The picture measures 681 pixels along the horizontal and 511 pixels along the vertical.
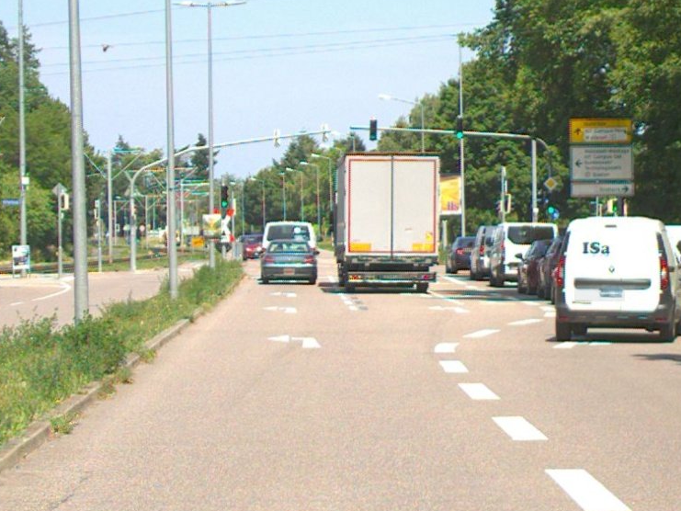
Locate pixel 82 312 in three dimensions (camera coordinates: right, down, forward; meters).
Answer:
(-2.99, 0.65, 36.47)

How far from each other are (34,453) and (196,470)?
3.97 ft

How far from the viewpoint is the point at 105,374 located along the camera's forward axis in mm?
30093

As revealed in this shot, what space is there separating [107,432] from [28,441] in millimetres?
2985

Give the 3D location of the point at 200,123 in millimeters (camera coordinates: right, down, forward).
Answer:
(-2993, -2806, 67483)

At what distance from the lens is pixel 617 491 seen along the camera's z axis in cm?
1896

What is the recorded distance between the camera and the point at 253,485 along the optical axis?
62.3 feet

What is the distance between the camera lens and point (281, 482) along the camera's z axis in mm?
19746

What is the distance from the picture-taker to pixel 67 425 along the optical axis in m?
23.9

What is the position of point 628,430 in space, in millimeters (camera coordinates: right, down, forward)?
(2283, 1380, 25022)

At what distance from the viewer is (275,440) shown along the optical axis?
76.7 feet

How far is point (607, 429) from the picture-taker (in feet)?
82.0

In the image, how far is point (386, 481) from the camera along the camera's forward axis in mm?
19688

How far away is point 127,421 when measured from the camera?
84.7 ft
